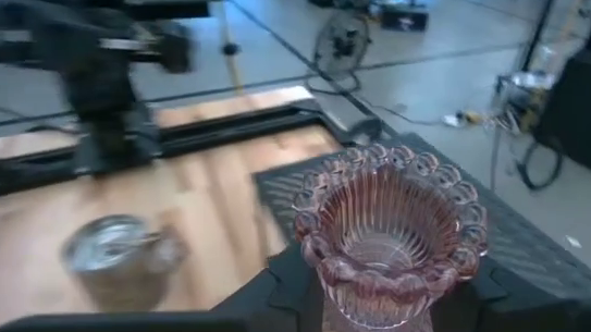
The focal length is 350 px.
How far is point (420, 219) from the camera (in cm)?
8.1
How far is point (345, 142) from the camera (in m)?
0.657
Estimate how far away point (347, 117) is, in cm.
251.2
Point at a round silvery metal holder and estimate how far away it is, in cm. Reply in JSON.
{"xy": [122, 258], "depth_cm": 34.0}
